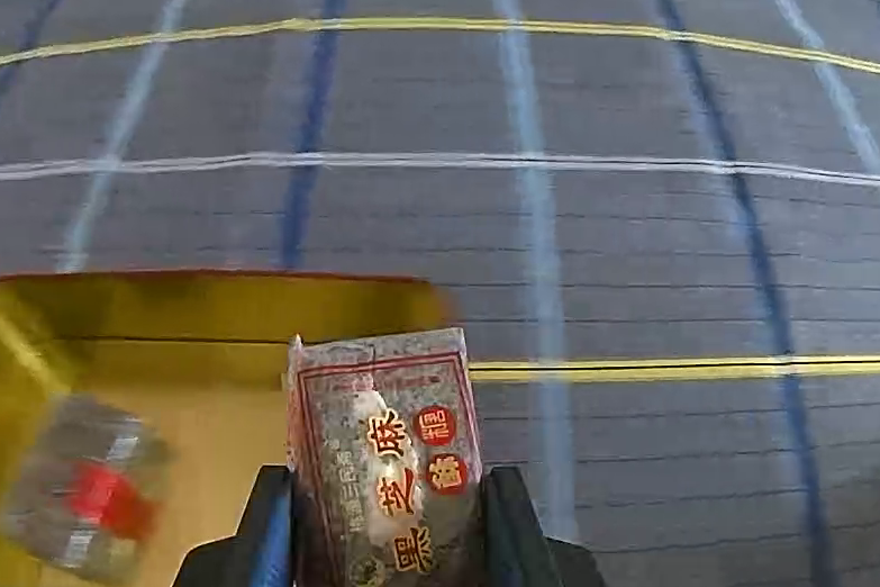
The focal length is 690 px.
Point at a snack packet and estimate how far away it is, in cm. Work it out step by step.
Pixel: (382, 486)
Edges: (299, 486), (483, 470)
Span in pixels = √((483 - 299)² + (486 - 470)²) = 185 px
Real span ≈ 3.0 cm
Distance = focal length × real span / span in pixels = 690 × 3.0 / 185 = 11.2 cm
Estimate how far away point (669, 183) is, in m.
0.300
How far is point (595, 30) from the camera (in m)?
0.363
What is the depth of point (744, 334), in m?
0.257
